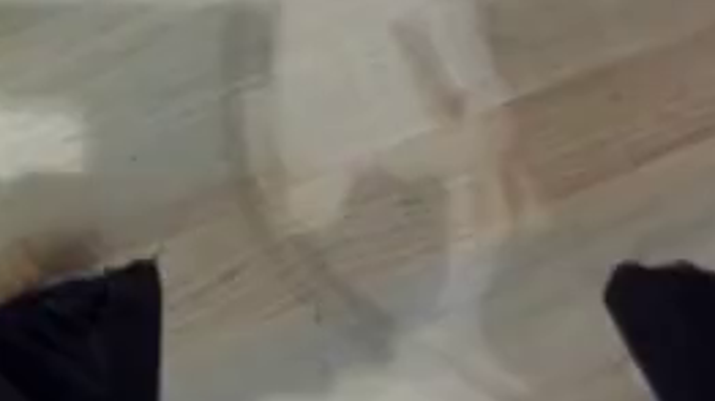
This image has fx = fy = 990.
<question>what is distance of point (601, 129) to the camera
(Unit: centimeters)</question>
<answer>43.3</answer>
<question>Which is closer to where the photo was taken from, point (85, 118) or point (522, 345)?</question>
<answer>point (85, 118)</answer>
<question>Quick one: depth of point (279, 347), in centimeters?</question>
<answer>39.2</answer>
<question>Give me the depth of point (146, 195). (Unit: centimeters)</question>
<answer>37.1</answer>
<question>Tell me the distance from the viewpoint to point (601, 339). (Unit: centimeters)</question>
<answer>43.8</answer>
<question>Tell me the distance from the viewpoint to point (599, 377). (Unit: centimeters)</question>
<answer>43.9</answer>
